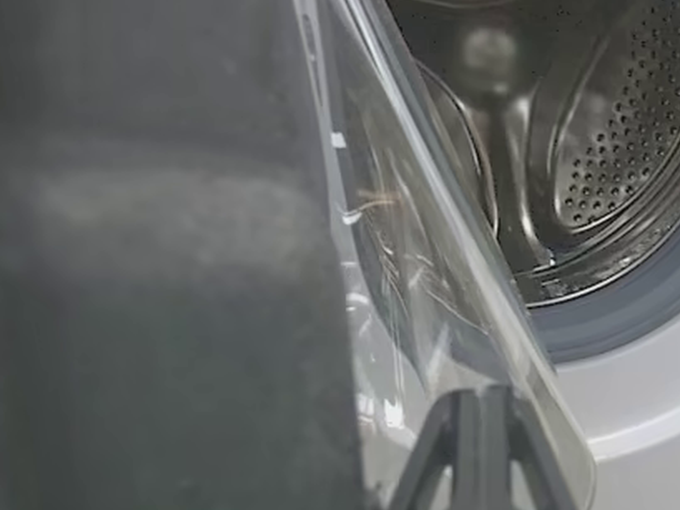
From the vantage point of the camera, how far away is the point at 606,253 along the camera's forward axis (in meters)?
0.591

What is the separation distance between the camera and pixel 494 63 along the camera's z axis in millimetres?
889

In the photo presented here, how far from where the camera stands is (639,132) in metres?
0.874

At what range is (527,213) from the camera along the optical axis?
3.081 feet

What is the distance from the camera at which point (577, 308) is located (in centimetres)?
59.0

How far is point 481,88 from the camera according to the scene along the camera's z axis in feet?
2.947

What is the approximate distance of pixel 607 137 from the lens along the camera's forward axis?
2.897ft
